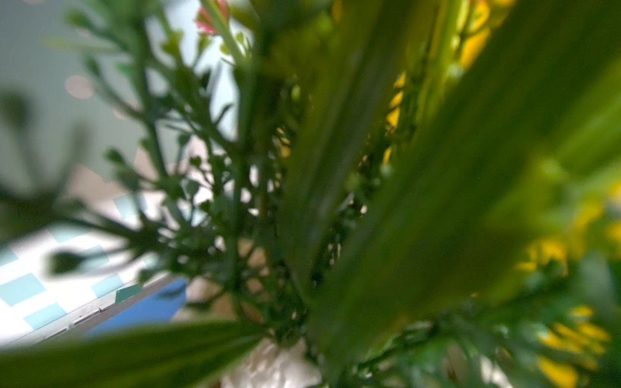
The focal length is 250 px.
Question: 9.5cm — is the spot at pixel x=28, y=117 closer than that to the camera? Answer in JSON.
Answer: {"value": false}

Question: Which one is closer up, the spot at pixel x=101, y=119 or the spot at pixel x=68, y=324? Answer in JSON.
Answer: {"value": "spot at pixel x=101, y=119"}

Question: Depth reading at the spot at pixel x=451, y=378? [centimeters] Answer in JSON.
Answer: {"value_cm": 7.1}

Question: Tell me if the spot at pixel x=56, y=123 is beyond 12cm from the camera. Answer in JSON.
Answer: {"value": true}

